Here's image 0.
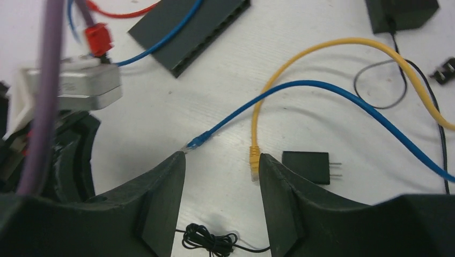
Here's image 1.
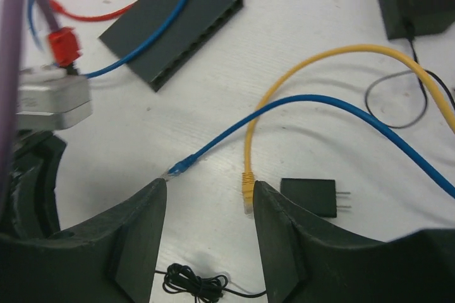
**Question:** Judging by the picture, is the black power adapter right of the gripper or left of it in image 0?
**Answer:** Right

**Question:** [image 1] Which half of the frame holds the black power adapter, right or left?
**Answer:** Right

